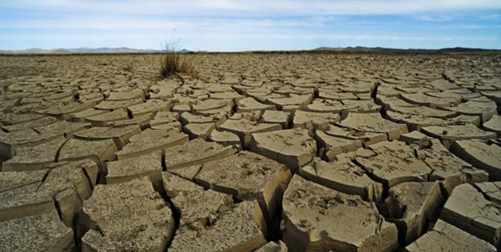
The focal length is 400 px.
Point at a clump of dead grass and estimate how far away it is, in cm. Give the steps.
Position in the image: (175, 63)
Edge pixels: (162, 56), (197, 74)
Size in pixels = √((197 - 162)² + (74 - 56)²) = 39 px
Actual size ≈ 35.0 cm
Distance from the camera = focal length · actual size / size in pixels = 400 · 35.0 / 39 = 359.0 cm
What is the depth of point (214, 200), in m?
1.500
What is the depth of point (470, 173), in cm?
157.6
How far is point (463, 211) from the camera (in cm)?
140.8
